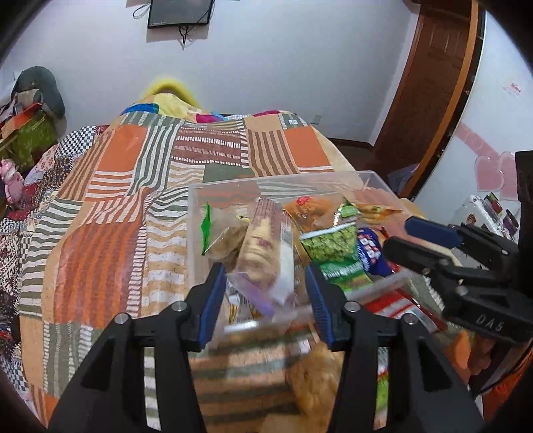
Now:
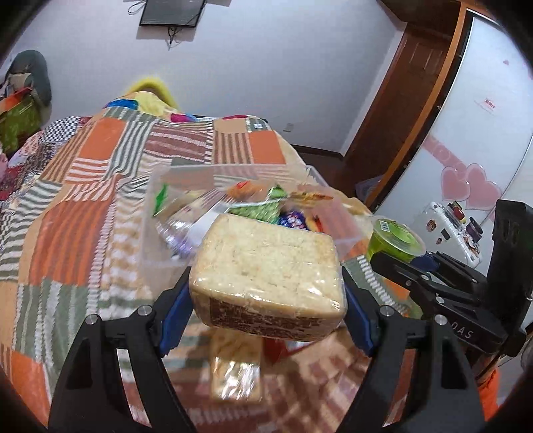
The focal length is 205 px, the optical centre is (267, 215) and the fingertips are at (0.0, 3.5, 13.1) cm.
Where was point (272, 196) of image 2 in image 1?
[342, 215]
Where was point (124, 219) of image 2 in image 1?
[160, 248]
